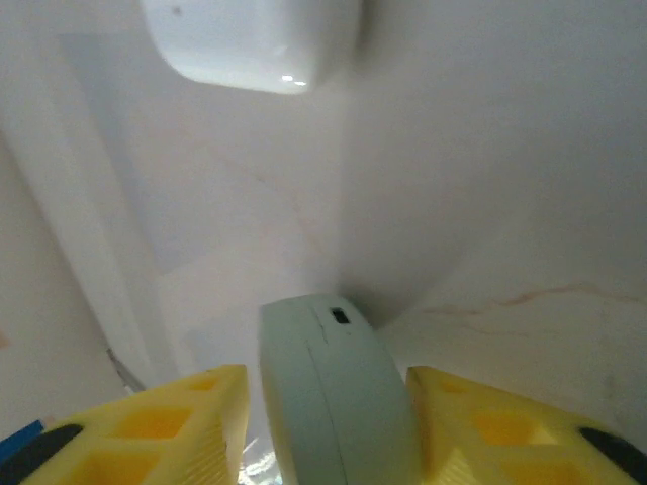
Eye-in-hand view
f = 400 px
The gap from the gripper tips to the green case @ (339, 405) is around 2.1 cm.
